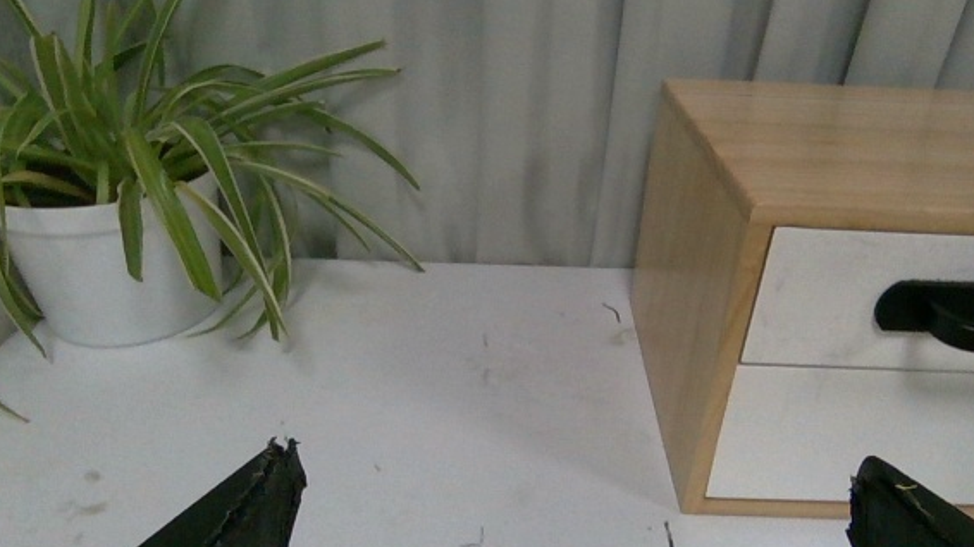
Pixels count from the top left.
### What's the lateral misalignment of the drawer at x=823, y=298 relative to the jaws (millimeters)?
153 millimetres to the right

### Need depth of the drawer at x=823, y=298 from the camera. I need it in millimeters.
345 millimetres

